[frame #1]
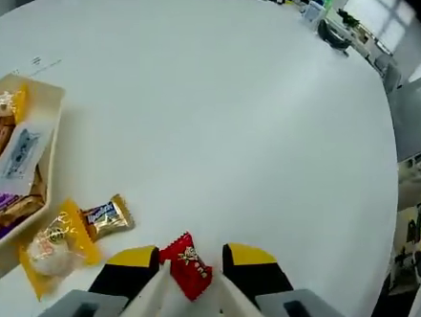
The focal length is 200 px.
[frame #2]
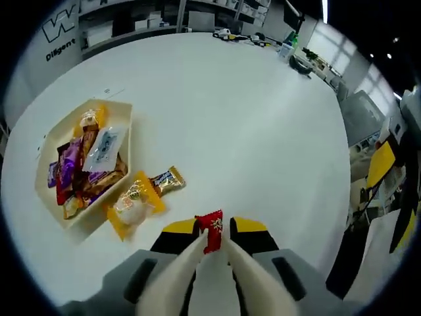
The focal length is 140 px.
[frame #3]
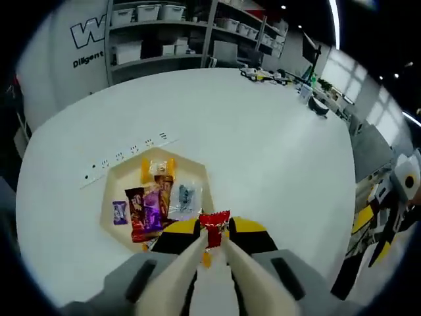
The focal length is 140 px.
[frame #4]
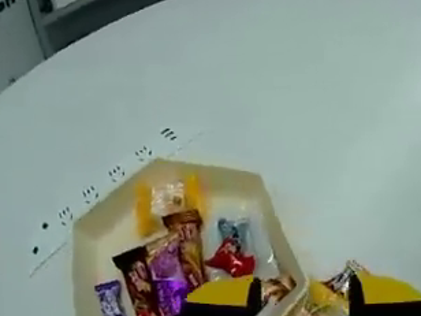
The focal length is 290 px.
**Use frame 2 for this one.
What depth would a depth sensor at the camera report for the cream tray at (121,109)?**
Maybe 17.1 centimetres.

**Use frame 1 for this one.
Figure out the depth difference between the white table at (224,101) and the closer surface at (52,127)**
About 9.7 centimetres further away.

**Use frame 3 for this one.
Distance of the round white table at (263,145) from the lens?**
It's roughly 38.8 centimetres from the lens.

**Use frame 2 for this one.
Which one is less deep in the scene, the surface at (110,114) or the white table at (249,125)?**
the surface at (110,114)

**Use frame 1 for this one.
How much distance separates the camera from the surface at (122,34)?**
26.7 centimetres, roughly.

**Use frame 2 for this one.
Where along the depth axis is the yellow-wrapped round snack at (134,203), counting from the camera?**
About 12.0 centimetres from the camera.

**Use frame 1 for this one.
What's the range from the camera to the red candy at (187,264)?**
13.0 centimetres or so.

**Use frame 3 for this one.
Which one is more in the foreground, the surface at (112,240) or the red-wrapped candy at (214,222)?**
I'd say the red-wrapped candy at (214,222).

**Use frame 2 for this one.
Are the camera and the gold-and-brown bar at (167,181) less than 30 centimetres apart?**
Yes.

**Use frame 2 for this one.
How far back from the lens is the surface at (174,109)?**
It's roughly 22.5 centimetres from the lens.

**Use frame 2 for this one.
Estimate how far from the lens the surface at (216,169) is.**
Somewhere near 18.1 centimetres.

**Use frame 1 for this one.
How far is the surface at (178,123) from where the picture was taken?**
Depth: 20.0 centimetres.

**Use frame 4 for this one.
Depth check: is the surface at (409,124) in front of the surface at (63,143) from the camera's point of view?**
Yes.

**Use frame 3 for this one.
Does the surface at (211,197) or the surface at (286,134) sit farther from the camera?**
I think the surface at (286,134).

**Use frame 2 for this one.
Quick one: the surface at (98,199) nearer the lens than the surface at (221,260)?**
Yes.

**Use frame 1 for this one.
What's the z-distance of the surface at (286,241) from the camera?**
16.7 centimetres or so.

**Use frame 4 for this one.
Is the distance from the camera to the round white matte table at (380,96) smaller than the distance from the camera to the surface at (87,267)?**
No.

